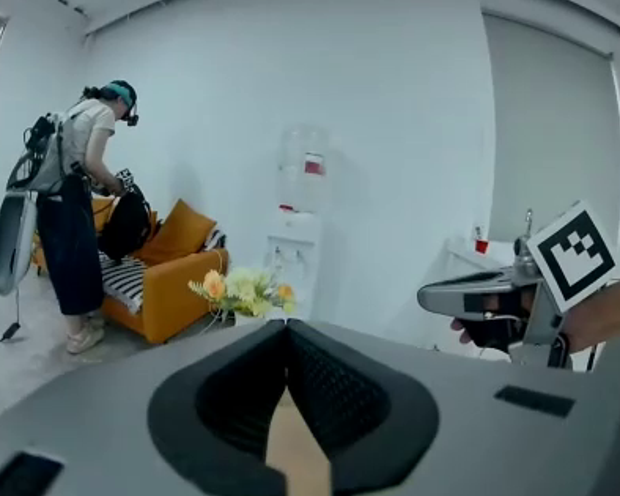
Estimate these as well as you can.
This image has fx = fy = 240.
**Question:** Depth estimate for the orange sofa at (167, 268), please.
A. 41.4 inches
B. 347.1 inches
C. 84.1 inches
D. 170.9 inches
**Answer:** A

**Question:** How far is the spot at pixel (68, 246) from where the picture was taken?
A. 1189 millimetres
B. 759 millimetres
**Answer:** B

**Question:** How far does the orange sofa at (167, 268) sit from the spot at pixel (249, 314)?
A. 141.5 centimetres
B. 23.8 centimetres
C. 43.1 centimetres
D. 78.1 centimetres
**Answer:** D

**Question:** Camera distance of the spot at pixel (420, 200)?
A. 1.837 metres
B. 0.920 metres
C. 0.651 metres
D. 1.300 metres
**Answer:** D

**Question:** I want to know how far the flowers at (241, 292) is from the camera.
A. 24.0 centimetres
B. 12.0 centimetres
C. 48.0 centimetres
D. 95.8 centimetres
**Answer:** C

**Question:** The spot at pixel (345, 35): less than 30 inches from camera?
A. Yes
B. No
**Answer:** B

